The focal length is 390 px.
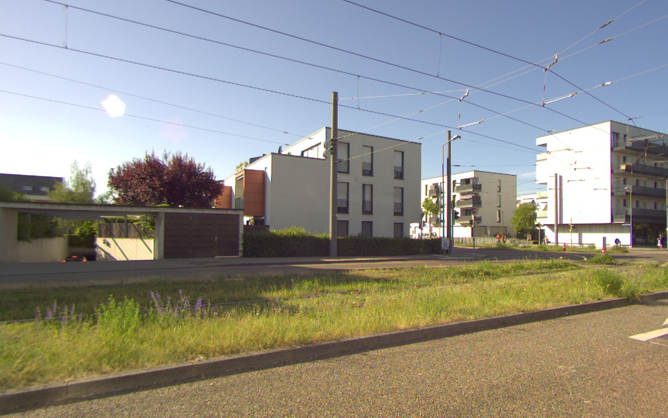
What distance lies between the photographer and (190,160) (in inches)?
1164

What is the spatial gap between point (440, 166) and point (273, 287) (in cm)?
2394

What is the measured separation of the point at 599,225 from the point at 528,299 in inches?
2303

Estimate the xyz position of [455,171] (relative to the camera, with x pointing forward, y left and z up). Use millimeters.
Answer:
(78519, -24370, 7215)

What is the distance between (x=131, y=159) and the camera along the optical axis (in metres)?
29.6

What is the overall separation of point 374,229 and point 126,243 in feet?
59.0

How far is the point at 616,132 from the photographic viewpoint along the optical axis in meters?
53.8

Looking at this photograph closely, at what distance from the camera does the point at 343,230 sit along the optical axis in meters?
30.1

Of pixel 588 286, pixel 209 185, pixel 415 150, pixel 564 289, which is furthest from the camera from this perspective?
pixel 415 150

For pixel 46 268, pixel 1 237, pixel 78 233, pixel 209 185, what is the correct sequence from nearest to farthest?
pixel 46 268
pixel 1 237
pixel 209 185
pixel 78 233

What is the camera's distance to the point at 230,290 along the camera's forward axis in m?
9.44

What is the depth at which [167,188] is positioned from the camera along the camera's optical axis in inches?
1051

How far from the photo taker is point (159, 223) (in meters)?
20.2

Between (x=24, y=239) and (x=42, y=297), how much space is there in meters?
16.9

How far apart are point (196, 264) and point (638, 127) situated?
64772mm

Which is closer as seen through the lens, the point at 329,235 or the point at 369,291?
the point at 369,291

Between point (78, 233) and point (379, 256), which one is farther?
point (78, 233)

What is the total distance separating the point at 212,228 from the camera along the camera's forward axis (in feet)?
70.3

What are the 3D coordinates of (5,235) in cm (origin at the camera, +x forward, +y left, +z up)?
(1837, 1514, -119)

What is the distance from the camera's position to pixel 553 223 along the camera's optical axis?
58119mm

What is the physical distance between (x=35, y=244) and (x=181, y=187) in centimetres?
904

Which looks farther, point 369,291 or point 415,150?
point 415,150

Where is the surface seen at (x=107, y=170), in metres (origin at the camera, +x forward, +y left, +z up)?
(31.77, 18.02, 2.91)
